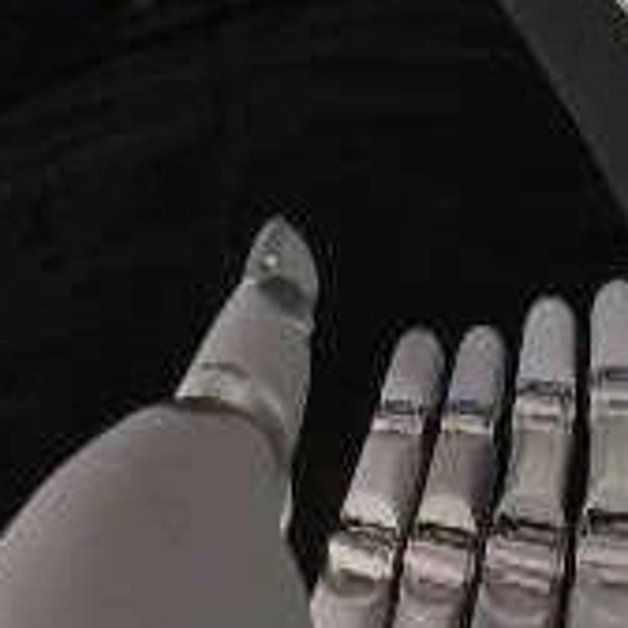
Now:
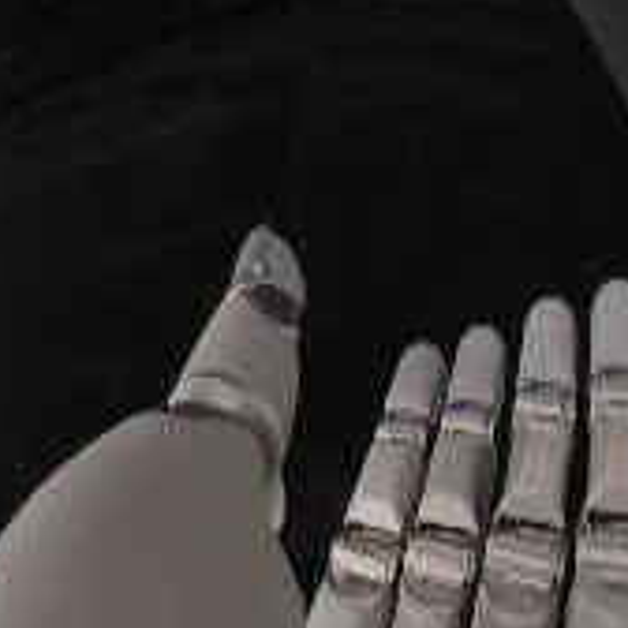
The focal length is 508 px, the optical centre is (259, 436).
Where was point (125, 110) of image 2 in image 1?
[54, 135]
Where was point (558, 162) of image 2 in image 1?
[494, 166]
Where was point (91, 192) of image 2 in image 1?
[19, 221]
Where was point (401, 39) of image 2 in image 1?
[332, 51]
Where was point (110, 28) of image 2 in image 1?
[41, 53]
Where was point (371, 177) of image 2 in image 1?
[300, 191]
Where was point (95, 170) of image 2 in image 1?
[23, 197]
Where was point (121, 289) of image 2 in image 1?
[46, 319]
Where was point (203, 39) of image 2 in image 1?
[134, 61]
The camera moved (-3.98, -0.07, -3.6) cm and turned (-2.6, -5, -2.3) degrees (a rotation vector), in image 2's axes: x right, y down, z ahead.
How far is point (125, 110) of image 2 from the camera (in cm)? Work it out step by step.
In image 1: (54, 135)
Lens distortion: too large to triangulate
Depth ≈ 111.0 cm
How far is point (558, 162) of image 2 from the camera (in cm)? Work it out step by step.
In image 1: (494, 166)
Lens distortion: too large to triangulate
Depth ≈ 69.1 cm
